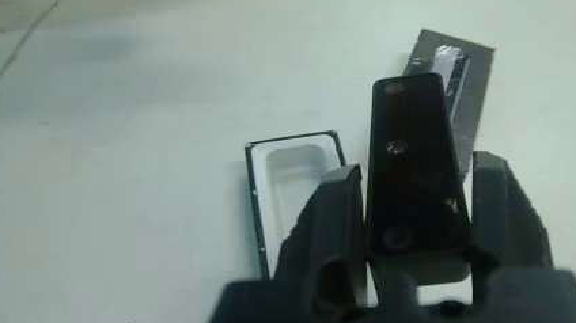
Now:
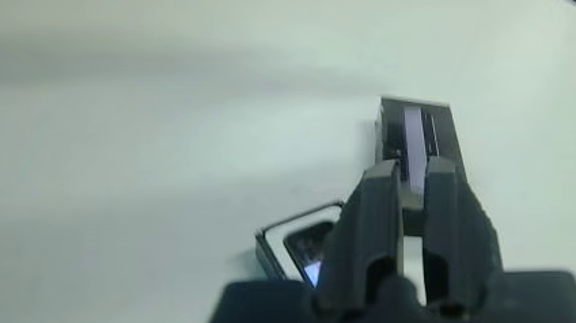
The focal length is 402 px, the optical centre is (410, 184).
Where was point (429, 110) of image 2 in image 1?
[470, 50]
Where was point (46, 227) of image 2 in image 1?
[95, 106]
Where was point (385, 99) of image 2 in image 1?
[427, 32]
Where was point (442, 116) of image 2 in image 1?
[481, 58]
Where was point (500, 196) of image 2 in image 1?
[524, 158]
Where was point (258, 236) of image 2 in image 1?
[247, 149]
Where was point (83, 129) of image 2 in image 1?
[148, 25]
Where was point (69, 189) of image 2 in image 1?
[122, 77]
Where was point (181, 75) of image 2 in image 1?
out of view
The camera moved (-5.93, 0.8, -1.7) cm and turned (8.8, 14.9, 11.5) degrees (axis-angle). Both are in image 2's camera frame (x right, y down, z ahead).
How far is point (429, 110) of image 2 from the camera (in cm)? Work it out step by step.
Same point in image 1: (470, 50)
Lens distortion: small
Corrected for the turn = (470, 50) rotated by (-8.8, -14.9, -11.5) degrees = (344, 117)
Shift in x = 344 - 429 = -85 px
Pixels from centre = 344 - 410 = -66 px
Depth = (focal length * move right - pixels from centre * move ahead) / shift = (402 * (-5.93) - (-66) * (-1.7)) / (-85) = (-2383.86 - 112.2) / (-85) = -2496.06 / (-85) = 29.4 cm
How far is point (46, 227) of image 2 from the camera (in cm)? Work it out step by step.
Same point in image 1: (95, 106)
Lens distortion: small
Corrected for the turn = (95, 106) rotated by (-8.8, -14.9, -11.5) degrees = (-126, 250)
Shift in x = -126 - 46 = -172 px
Pixels from centre = -126 - 410 = -536 px
Depth = (focal length * move right - pixels from centre * move ahead) / shift = (402 * (-5.93) - (-536) * (-1.7)) / (-172) = (-2383.86 - 911.2) / (-172) = -3295.06 / (-172) = 19.2 cm
